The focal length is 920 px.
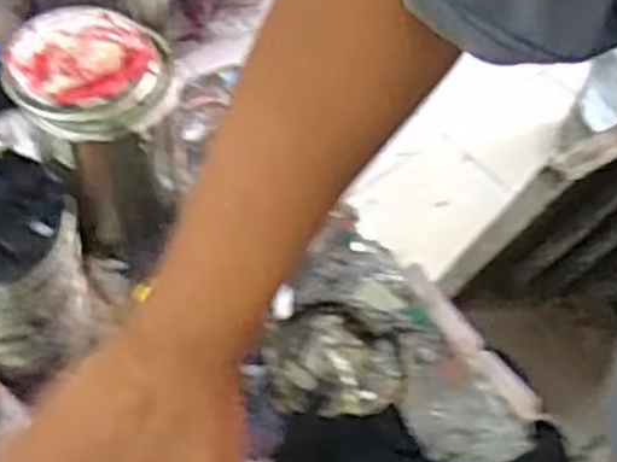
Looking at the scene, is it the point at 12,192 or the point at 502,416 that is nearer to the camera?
the point at 12,192

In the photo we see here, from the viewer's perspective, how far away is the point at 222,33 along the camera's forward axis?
2039mm

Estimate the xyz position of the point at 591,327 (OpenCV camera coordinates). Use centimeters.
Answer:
(48.2, 16.2, 163.1)

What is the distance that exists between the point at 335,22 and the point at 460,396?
358mm

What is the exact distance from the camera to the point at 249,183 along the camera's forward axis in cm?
42.2

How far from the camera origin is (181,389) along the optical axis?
1.423 ft

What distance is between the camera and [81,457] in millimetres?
419

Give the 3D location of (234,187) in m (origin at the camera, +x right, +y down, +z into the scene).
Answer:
(-0.034, -0.020, 0.422)

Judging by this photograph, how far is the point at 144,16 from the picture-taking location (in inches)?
79.40

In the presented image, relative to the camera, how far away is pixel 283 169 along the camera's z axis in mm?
420

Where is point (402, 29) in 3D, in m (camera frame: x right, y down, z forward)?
(0.041, -0.090, 0.405)

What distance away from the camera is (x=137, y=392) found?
16.89 inches

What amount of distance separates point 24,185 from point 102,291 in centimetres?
16.2

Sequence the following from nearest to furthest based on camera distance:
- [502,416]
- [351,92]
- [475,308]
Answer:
[351,92] → [502,416] → [475,308]

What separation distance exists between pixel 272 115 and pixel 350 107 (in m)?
0.036

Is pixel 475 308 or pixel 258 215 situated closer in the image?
pixel 258 215

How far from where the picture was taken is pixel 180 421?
0.432 metres

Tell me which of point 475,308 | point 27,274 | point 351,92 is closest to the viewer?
point 351,92

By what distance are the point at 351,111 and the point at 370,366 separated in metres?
0.304

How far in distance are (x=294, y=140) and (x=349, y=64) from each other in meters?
0.042

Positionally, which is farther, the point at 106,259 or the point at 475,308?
the point at 475,308

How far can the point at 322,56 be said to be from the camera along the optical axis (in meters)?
0.404

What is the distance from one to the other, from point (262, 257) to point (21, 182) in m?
0.207
